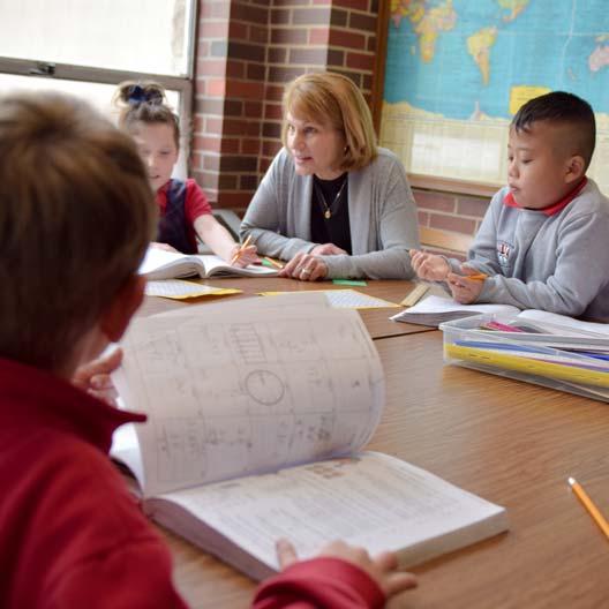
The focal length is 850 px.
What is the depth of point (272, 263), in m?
2.36
